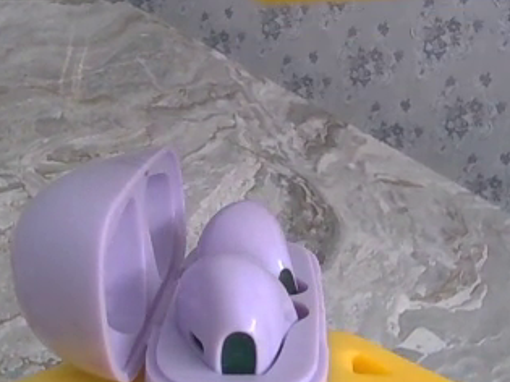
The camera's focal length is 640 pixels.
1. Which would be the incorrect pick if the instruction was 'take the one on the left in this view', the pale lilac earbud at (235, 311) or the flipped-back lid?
the pale lilac earbud
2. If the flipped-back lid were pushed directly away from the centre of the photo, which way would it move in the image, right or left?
left
